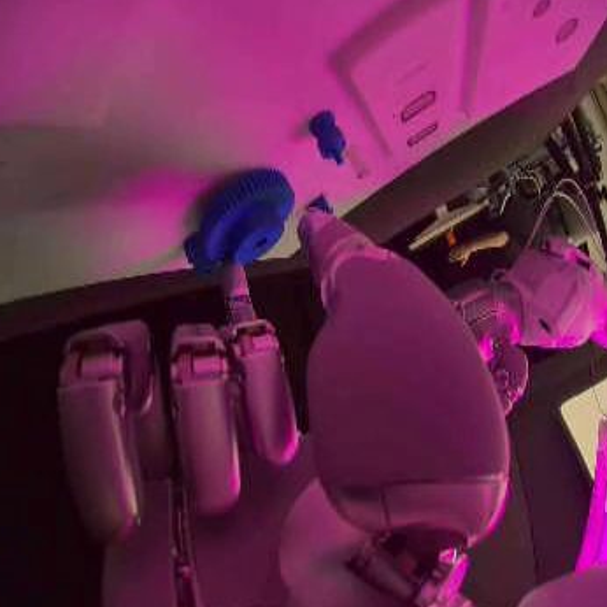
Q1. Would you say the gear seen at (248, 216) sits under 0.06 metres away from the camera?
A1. no

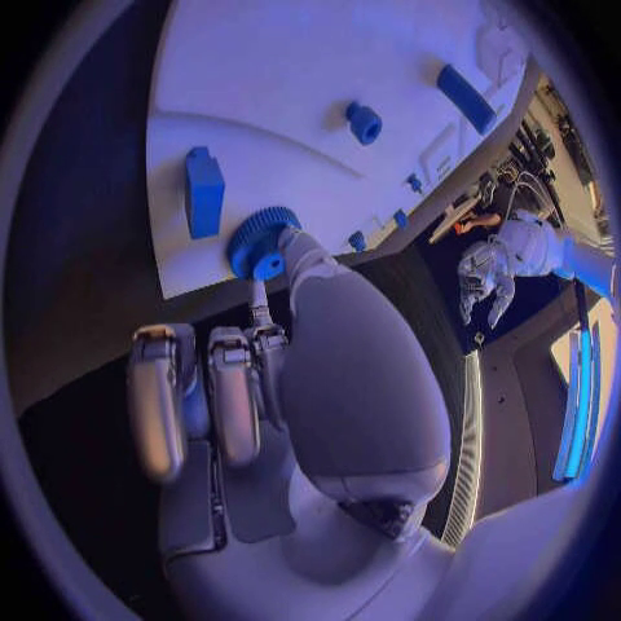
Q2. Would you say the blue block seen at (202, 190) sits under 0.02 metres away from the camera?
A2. no

